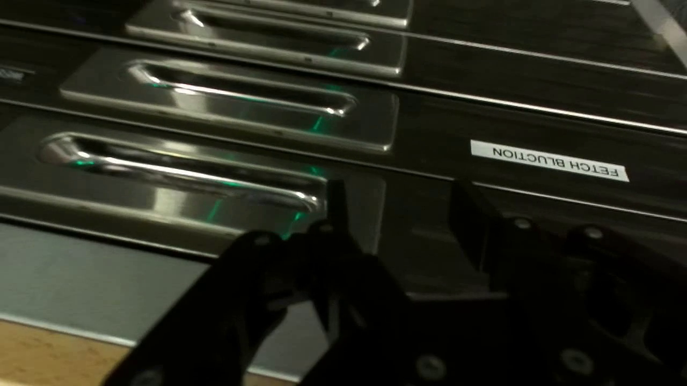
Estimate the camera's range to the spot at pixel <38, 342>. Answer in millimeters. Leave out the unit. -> 154
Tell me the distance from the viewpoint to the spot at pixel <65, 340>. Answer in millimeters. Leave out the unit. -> 154
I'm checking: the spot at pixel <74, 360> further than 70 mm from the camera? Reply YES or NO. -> YES.
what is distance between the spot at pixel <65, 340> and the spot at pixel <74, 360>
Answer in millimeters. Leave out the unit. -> 9
